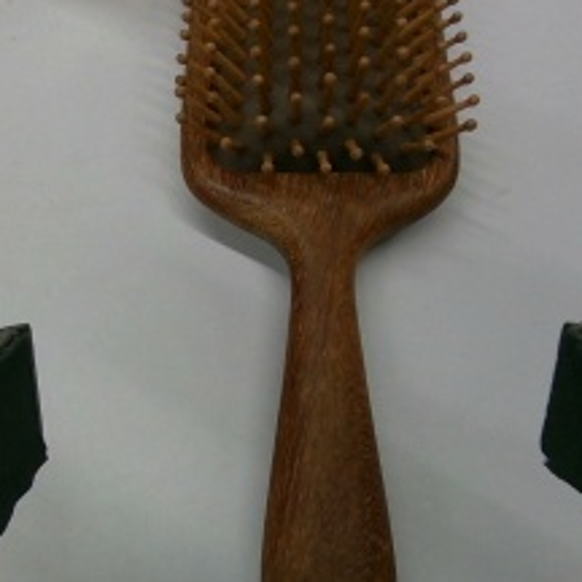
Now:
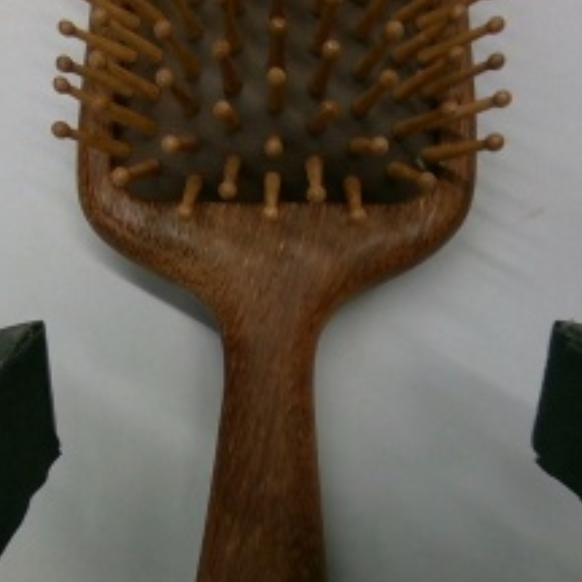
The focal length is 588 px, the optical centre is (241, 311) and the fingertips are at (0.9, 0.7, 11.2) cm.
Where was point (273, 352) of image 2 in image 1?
[327, 266]
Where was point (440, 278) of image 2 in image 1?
[438, 234]
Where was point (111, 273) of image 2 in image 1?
[198, 233]
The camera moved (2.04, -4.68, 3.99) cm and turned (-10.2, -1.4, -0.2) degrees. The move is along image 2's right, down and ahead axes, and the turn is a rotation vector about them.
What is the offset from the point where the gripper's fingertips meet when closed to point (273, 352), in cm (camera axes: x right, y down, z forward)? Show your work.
Match in image 1: (327, 266)
Lens distortion: small
With the camera's turn undone = (327, 266) rotated by (10.2, 1.4, 0.2) degrees = (345, 158)
Shift in y = 158 - 352 = -194 px
Pixels from centre = 158 - 311 = -153 px
Depth = (focal length * move down - pixels from centre * move ahead) / shift = (588 * (-4.68) - (-153) * 3.99) / (-194) = (-2751.84 - (-610.47)) / (-194) = -2141.37 / (-194) = 11.0 cm
Right of the camera = (x - centre x) * depth / focal length = (273 - 241) * 11.0 / 588 = 0.6 cm
Down from the camera = (y - centre y) * depth / focal length = (352 - 311) * 11.0 / 588 = 0.8 cm
Offset = (right, down, depth) - fingertips = (0.6, 0.8, 11.0) - (0.9, 0.7, 11.2) = (-0.3, 0.1, -0.2) cm
Would the fingertips close on that exact spot? yes
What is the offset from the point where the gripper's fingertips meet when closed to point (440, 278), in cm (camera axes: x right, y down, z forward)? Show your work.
Match in image 1: (438, 234)
Lens distortion: small
With the camera's turn undone = (438, 234) rotated by (10.2, 1.4, 0.2) degrees = (463, 123)
Shift in y = 123 - 278 = -155 px
Pixels from centre = 123 - 311 = -188 px
Depth = (focal length * move down - pixels from centre * move ahead) / shift = (588 * (-4.68) - (-188) * 3.99) / (-155) = (-2751.84 - (-750.12)) / (-155) = -2001.72 / (-155) = 12.9 cm
Right of the camera = (x - centre x) * depth / focal length = (440 - 241) * 12.9 / 588 = 4.4 cm
Down from the camera = (y - centre y) * depth / focal length = (278 - 311) * 12.9 / 588 = -0.7 cm
Offset = (right, down, depth) - fingertips = (4.4, -0.7, 12.9) - (0.9, 0.7, 11.2) = (3.5, -1.4, 1.7) cm
Would the fingertips close on that exact spot? no
